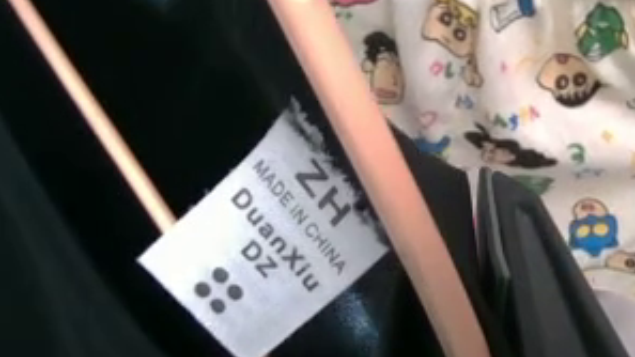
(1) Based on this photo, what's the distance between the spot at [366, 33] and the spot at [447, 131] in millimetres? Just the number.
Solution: 90
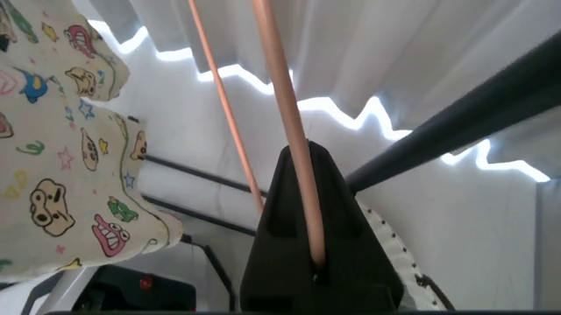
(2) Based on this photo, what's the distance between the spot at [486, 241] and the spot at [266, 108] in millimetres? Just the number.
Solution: 1003
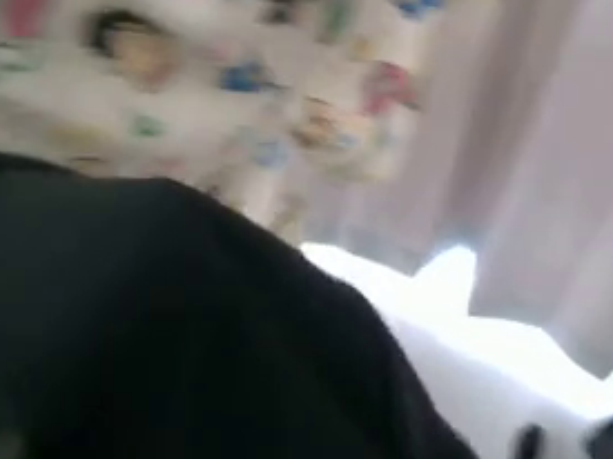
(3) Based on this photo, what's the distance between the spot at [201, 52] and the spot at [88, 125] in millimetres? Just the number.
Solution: 72
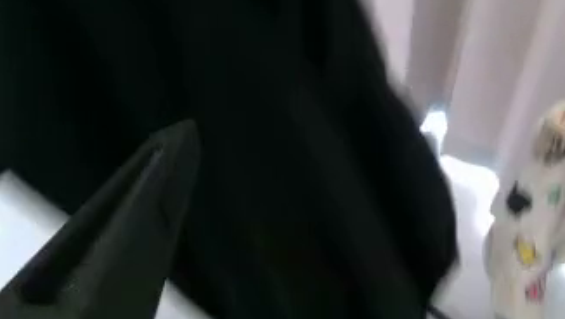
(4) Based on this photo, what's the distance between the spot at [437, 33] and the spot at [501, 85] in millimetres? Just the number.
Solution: 187
